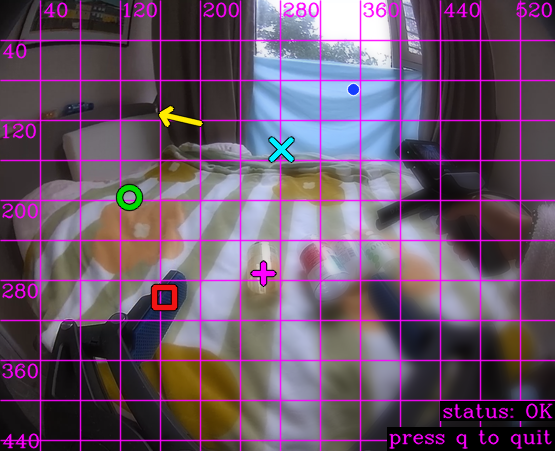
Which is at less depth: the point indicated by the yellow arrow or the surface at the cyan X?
point indicated by the yellow arrow
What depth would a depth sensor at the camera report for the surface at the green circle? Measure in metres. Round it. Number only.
0.55
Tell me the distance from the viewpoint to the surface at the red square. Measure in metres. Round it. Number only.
0.09
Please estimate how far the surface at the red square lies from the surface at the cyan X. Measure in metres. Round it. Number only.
1.27
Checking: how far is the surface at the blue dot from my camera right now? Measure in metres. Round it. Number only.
1.02
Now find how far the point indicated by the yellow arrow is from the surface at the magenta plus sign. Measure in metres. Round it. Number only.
1.13
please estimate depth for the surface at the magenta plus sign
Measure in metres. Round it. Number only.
0.34
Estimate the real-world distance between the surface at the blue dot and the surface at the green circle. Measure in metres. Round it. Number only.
1.24
